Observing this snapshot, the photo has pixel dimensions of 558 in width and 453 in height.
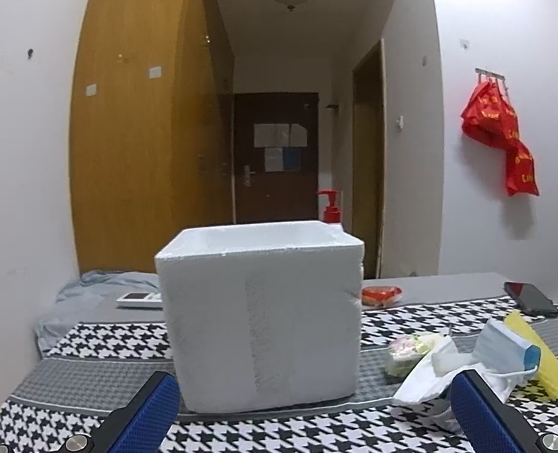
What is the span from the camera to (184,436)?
249 millimetres

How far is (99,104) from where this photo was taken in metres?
1.399

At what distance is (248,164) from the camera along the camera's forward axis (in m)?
3.993

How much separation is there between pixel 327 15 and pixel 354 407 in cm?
326.0

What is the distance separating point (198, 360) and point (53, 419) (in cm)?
20.2

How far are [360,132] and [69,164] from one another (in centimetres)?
237.5

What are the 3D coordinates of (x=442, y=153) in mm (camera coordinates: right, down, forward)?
(774, -380, 1411)

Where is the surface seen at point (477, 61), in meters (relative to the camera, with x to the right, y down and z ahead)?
(0.982, -0.915, 1.318)

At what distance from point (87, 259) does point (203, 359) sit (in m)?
1.569

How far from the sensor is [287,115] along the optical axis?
392.3 centimetres

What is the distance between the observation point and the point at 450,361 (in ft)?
0.979

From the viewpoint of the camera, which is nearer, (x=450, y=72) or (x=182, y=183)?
(x=450, y=72)

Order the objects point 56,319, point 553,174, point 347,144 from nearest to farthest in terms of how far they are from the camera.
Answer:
point 56,319 → point 553,174 → point 347,144

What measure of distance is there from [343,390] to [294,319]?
0.326ft

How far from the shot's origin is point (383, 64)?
6.832ft

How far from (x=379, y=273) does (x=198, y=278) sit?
2239 millimetres

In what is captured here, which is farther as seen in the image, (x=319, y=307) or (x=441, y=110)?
(x=441, y=110)

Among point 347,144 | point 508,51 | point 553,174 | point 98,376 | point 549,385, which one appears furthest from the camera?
point 347,144

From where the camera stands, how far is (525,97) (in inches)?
52.89

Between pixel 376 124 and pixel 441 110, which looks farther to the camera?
pixel 376 124

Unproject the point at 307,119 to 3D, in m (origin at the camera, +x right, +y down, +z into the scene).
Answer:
(0.333, -1.352, 3.934)

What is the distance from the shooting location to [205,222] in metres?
2.255

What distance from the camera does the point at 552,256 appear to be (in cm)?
148.1
